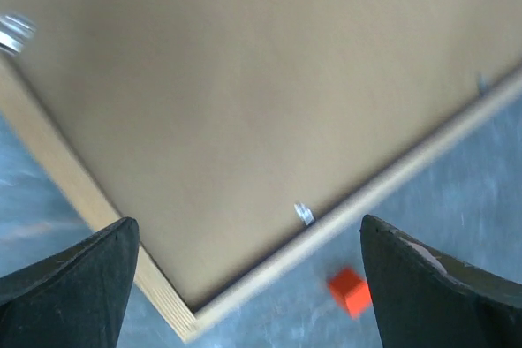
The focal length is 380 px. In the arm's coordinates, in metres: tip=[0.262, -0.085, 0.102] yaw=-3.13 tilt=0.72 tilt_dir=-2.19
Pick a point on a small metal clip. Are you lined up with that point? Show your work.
Small metal clip: at (9, 31)
Going straight down, the gripper lands at: (176, 163)
Error right in the image ≈ -0.073 m
Error up in the image ≈ 0.074 m
Image right, in the arm's axes = (cos(yaw), sin(yaw)) = (cos(-3.13), sin(-3.13)) = (-1.000, -0.012)
Image up, in the arm's axes = (-sin(yaw), cos(yaw)) = (0.012, -1.000)
Move = error right × image right + error up × image up = -0.073 × (-1.000, -0.012) + 0.074 × (0.012, -1.000) = (0.074, -0.073) m
Target = tip + move = (0.262, -0.085) + (0.074, -0.073) = (0.336, -0.158) m
Distance to move = √(0.074² + (-0.073)²) = 0.104 m
Lined up (within 0.02 m)? 0.104 ≥ 0.02, so no
